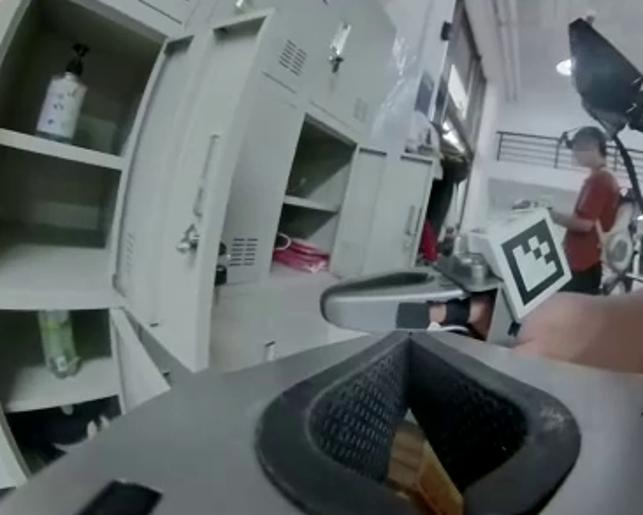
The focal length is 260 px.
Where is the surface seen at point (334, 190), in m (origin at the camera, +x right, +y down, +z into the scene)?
(0.041, -0.232, 0.920)

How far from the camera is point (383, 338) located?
10.4 centimetres

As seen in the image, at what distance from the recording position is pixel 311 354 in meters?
0.097

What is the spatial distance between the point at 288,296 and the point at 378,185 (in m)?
0.424

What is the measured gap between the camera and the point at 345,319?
19.6 centimetres

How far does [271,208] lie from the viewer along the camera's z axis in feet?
2.085

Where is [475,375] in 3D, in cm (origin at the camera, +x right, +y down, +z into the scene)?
(4.4, 3.8, 7.1)

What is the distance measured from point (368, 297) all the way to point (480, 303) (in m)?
0.083

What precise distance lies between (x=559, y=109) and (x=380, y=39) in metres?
6.438

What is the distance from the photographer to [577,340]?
0.553 feet

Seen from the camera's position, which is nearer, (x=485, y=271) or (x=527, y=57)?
(x=485, y=271)

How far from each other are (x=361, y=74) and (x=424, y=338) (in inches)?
33.02

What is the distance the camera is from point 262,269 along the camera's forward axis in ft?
2.200

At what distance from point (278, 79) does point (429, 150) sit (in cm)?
127.8

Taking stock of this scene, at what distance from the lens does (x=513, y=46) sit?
3.141 m

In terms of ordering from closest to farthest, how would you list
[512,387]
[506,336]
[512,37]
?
1. [512,387]
2. [506,336]
3. [512,37]

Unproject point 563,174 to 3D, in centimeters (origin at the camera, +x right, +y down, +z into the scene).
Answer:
(516.4, -163.0, 400.7)

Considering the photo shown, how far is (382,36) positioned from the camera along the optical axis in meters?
0.690

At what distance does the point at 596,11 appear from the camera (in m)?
1.524

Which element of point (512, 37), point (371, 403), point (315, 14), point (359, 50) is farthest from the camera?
point (512, 37)

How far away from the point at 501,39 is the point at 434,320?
5998mm

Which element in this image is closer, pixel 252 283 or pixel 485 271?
pixel 485 271
